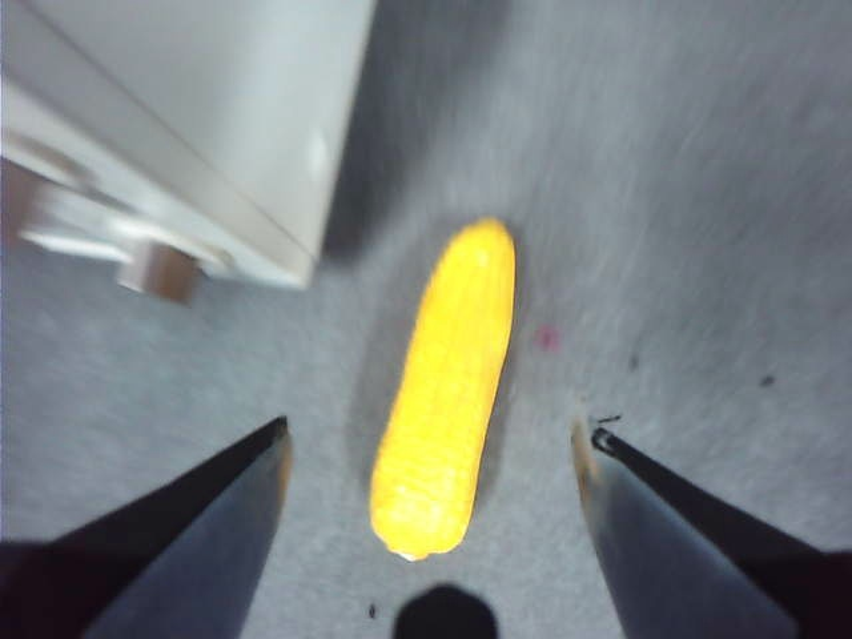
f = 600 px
**Question:** Could you estimate how far the corn is from the fingertips of the gripper?
**Answer:** 0.092 meters

